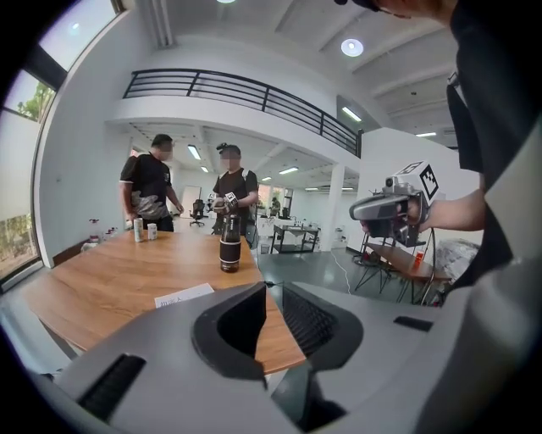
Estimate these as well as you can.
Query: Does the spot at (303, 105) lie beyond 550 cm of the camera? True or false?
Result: False.
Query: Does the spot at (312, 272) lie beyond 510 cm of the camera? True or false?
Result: False.
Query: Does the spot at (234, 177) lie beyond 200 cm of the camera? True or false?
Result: False.
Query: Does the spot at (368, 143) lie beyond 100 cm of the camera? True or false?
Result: True.
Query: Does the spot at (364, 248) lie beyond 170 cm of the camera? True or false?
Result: True.
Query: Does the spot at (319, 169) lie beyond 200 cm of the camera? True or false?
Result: True.
